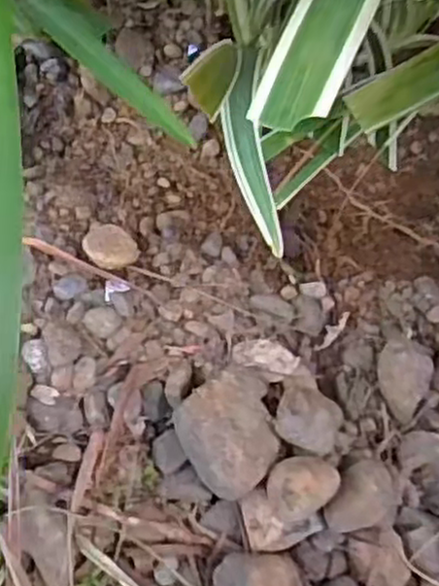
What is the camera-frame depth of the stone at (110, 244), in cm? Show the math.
Edges: (81, 247), (138, 247)
True size parallel to the image plane ~ 4.7 cm
Apparent size = 138 - 81 = 57 px
Focal length ~ 740 px
Distance = focal length * true size / apparent size = 740 * 4.7 / 57 = 61.0 cm
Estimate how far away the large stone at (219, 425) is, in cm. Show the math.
Edges: (199, 386), (263, 478)
True size parallel to the image plane ~ 8.0 cm
Apparent size = sqrt((263 - 199)**2 + (478 - 386)**2) = 112 px
Distance = focal length * true size / apparent size = 740 * 8.0 / 112 = 52.9 cm
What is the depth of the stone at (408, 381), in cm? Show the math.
Edges: (404, 339), (404, 424)
True size parallel to the image plane ~ 6.4 cm
Apparent size = 424 - 339 = 85 px
Distance = focal length * true size / apparent size = 740 * 6.4 / 85 = 55.7 cm
